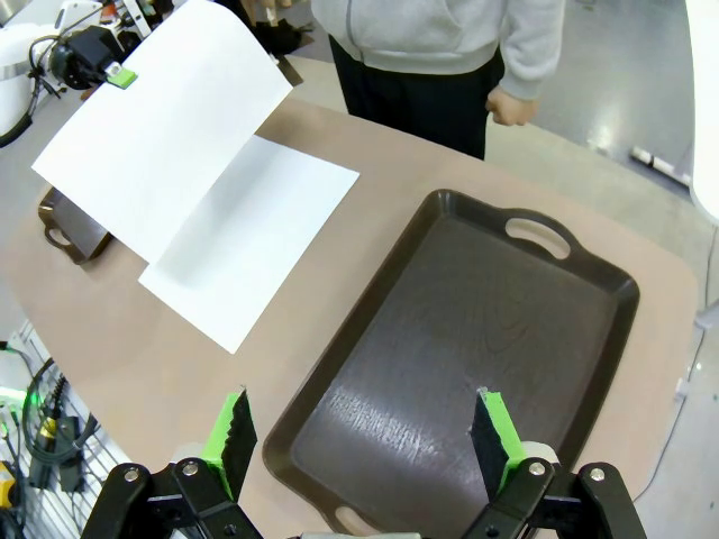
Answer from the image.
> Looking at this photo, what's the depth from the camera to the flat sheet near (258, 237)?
approximately 53.6 centimetres
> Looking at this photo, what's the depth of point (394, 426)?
approximately 40.4 centimetres
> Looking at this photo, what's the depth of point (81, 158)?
approximately 34.7 centimetres
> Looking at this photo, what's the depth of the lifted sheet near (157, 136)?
approximately 39.2 centimetres
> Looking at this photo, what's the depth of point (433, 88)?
approximately 66.7 centimetres
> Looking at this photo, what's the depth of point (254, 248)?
approximately 53.0 centimetres
